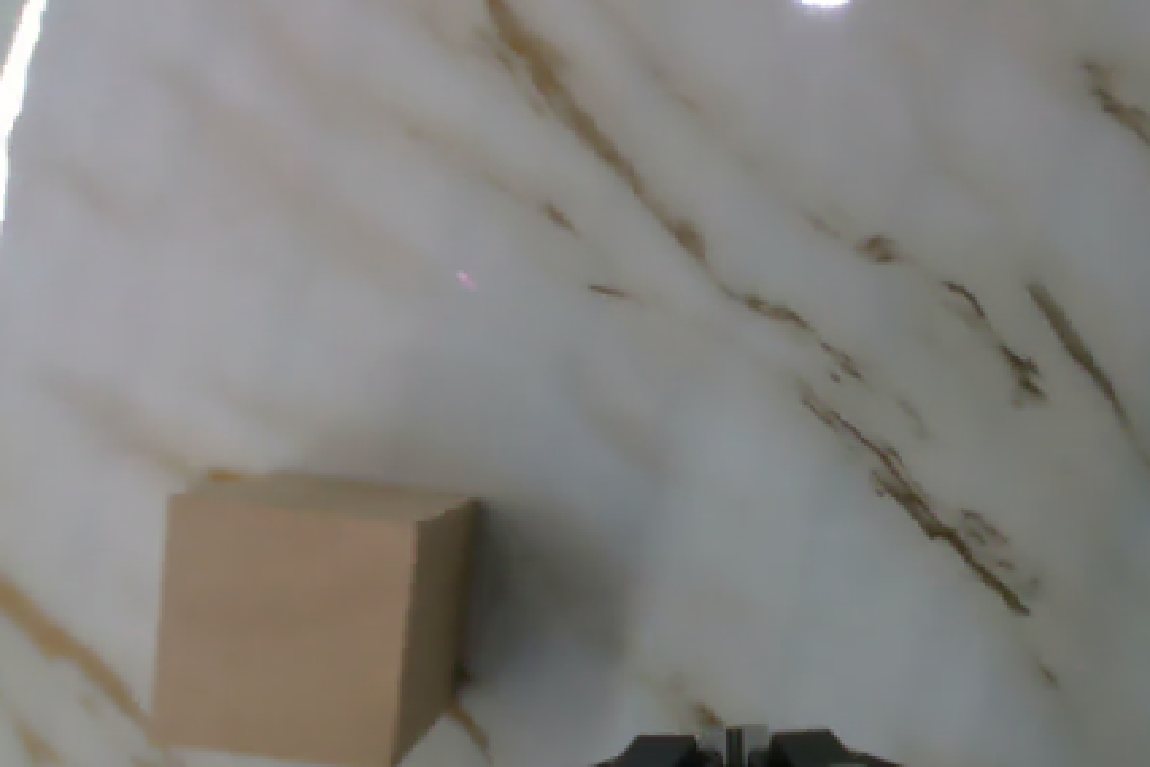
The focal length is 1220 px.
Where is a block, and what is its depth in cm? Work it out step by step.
Pixel: (311, 598)
Edge pixels: (163, 603), (464, 636)
Apparent size = √((464 - 163)² + (636 - 603)²) = 303 px
Real size ≈ 7.3 cm
Depth = focal length × real size / apparent size = 1220 × 7.3 / 303 = 29.4 cm
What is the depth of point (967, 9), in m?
0.324
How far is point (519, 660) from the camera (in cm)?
33.0
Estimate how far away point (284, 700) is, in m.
0.274
